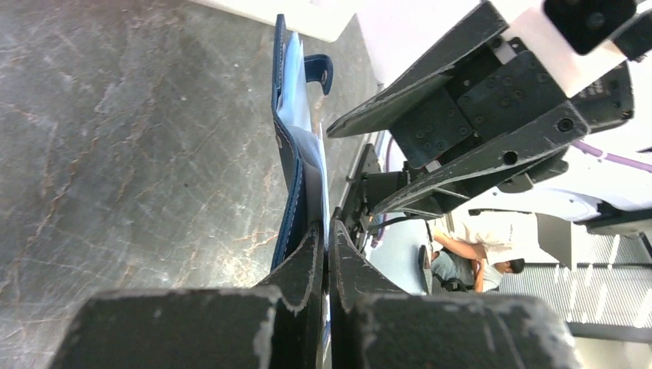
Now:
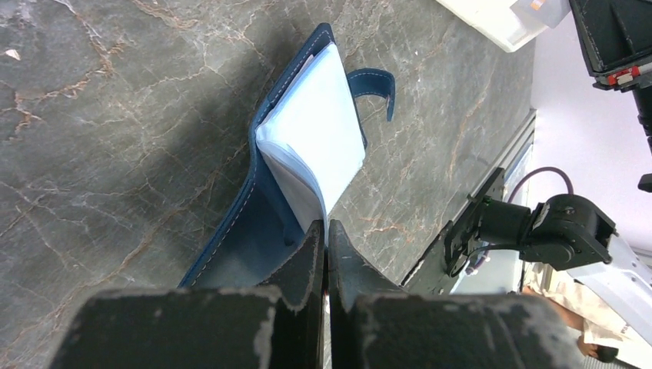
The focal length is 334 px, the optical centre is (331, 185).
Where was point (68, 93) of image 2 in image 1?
out of view
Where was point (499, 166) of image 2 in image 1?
[367, 142]
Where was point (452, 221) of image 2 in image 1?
[339, 207]
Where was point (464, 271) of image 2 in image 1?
[370, 246]
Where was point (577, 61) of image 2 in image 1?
[398, 35]
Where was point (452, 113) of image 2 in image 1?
hidden
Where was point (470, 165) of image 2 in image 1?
[337, 151]
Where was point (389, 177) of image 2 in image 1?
[253, 190]
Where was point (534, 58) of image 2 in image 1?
[364, 39]
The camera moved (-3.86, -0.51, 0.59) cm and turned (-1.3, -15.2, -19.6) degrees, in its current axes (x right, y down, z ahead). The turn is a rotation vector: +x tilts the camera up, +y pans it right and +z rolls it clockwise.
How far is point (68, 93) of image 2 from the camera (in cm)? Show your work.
Same point in image 1: out of view, so can't triangulate
Depth ≈ 11.7 cm
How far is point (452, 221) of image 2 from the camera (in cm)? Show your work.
Same point in image 1: (339, 207)
Lens distortion: small
With the camera's turn undone = (339, 207) rotated by (1.3, 15.2, 19.6) degrees = (421, 217)
Parallax in x = 421 − 452 = -31 px
Pixels from centre = 421 − 331 = 90 px
Depth = (focal length × move right − pixels from centre × move ahead) / parallax = (334 × (-3.86) − 90 × 0.59) / (-31) = (-1289.24 − 53.1) / (-31) = -1342.34 / (-31) = 43.3 cm
